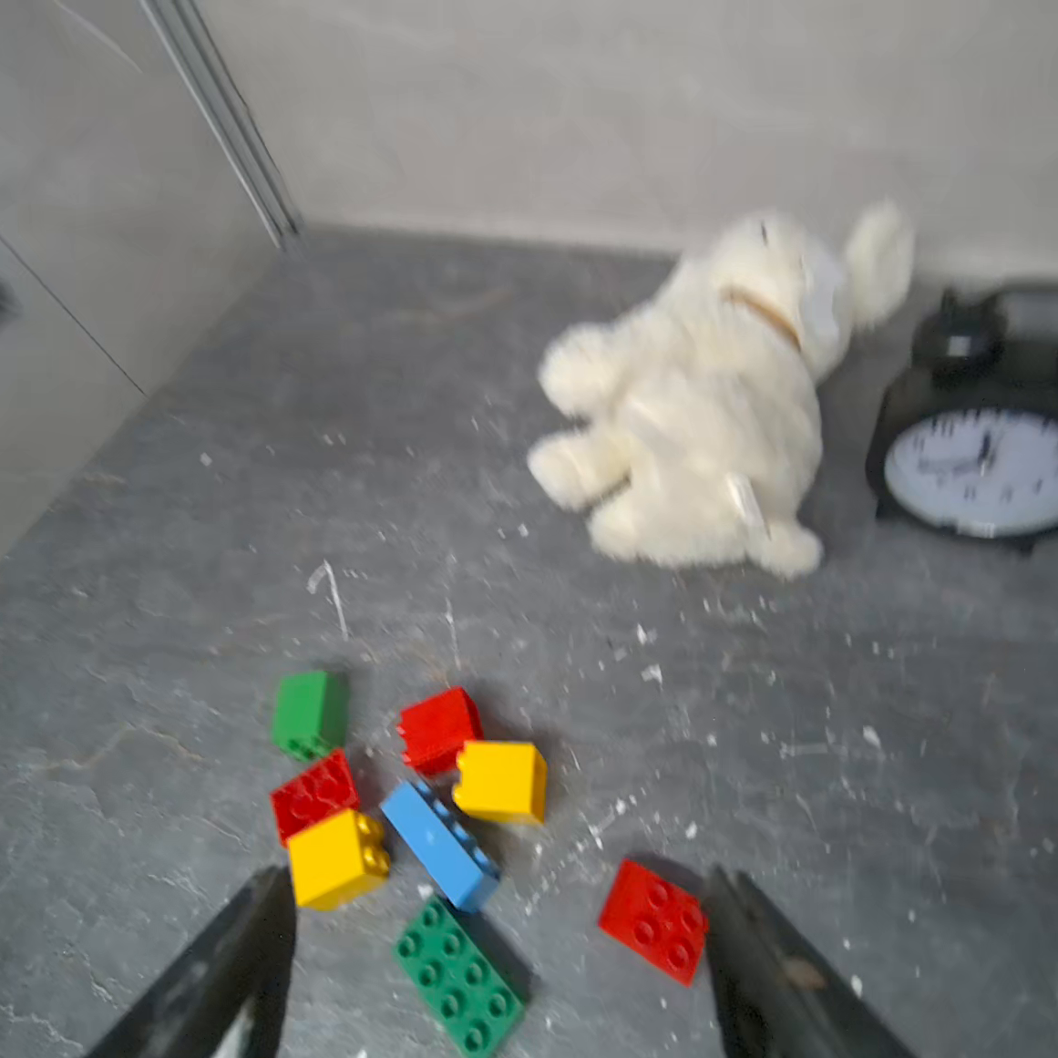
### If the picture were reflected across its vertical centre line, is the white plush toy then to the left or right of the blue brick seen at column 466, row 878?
Left.

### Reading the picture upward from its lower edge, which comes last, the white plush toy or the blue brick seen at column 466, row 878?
The white plush toy.

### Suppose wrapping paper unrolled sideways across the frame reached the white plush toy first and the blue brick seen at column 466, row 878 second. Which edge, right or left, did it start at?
Right.

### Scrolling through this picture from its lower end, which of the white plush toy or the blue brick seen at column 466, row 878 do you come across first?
The blue brick.

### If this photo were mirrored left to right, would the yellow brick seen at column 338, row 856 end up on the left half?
No.

